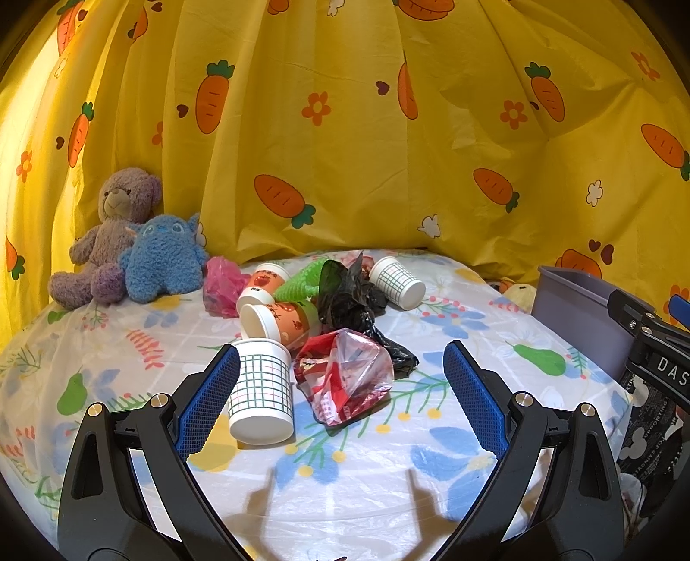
range to the yellow carrot curtain near (387, 150) (millimeters): 483
more distant: the pink bag near (222, 287) or the spot at pixel (363, 371): pink bag near (222, 287)
the checked paper cup near (259, 394) range from camera (millimeters): 175
distance from camera to the spot at pixel (308, 85) (millimeters): 487
